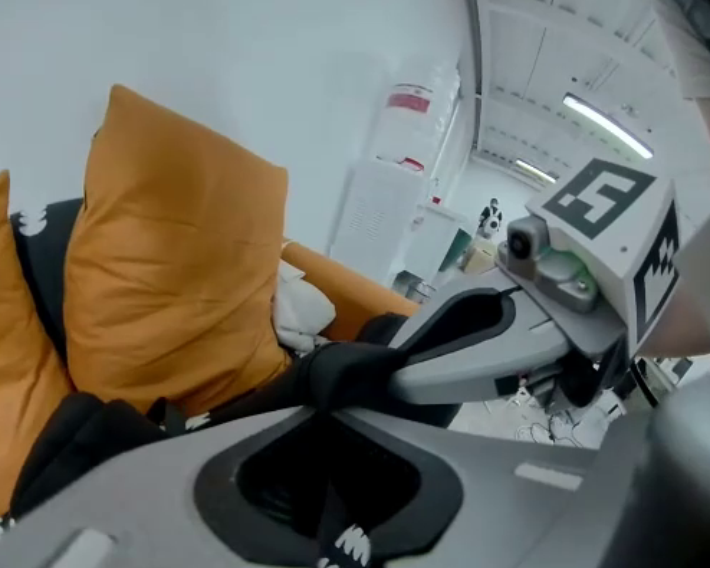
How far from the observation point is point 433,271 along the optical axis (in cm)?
183.0

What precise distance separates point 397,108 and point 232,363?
994mm

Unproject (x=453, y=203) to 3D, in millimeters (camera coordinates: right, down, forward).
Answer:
(2417, -1960, 5068)

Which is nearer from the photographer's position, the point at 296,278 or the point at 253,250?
the point at 253,250

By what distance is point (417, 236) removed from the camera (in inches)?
70.90

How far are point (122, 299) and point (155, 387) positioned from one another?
13.1cm

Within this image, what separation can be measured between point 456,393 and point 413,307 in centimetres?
38.3

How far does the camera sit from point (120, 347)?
17.5 centimetres

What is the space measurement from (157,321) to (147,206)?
161mm

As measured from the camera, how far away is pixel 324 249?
3.165 ft

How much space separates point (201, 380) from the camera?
25.4 cm

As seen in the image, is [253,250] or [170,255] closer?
[170,255]

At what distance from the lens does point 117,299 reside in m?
0.180

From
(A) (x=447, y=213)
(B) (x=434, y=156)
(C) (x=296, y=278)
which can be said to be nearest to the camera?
(C) (x=296, y=278)

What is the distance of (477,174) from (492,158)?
21.89 inches

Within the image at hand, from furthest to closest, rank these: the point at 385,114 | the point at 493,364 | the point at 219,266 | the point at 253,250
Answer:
the point at 385,114 → the point at 253,250 → the point at 219,266 → the point at 493,364

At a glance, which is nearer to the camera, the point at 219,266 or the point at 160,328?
the point at 160,328

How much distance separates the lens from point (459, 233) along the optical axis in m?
2.576

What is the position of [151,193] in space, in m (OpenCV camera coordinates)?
(-0.267, -0.132, 0.206)

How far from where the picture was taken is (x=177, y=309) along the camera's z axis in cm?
24.5

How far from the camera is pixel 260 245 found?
1.250 feet

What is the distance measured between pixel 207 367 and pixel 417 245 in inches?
70.09

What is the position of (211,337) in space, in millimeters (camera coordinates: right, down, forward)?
(-221, 82, 284)
